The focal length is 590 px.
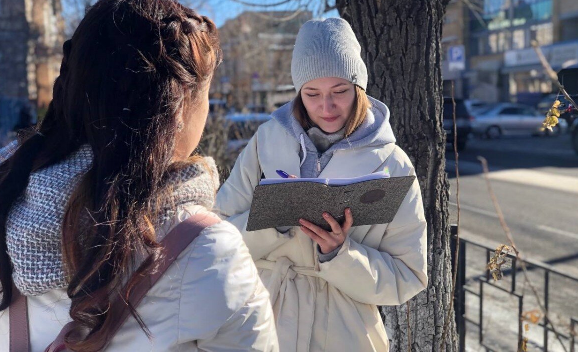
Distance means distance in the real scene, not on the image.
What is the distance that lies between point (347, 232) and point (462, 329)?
1763 mm

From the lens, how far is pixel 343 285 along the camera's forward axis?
80.9 inches

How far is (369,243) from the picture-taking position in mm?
2182

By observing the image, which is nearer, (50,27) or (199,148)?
(199,148)

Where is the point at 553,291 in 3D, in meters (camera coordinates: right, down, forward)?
(2.62, 1.14, 5.88)

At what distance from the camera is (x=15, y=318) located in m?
1.27

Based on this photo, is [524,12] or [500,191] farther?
[524,12]

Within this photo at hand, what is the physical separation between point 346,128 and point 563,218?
8210 millimetres

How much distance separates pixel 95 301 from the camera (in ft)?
3.72

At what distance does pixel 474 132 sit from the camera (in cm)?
2593

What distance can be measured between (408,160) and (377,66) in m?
0.75

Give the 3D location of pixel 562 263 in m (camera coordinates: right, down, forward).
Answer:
(3.14, 1.00, 6.83)

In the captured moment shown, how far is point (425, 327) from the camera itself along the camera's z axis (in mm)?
2766

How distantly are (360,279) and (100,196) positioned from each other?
1.14 m

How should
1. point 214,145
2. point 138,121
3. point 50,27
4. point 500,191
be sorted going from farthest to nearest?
point 50,27 → point 500,191 → point 214,145 → point 138,121

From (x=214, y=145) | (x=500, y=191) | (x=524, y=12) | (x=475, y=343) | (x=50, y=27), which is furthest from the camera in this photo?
(x=524, y=12)

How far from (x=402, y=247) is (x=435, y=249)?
2.22 feet

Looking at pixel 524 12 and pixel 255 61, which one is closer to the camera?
pixel 255 61

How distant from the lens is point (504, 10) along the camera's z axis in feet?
115

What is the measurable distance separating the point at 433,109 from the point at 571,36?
3484 cm

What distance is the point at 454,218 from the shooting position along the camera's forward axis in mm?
3295

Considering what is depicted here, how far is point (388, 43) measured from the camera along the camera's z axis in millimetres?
2812

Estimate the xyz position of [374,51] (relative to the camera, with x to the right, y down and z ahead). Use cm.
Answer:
(41, -60, 285)
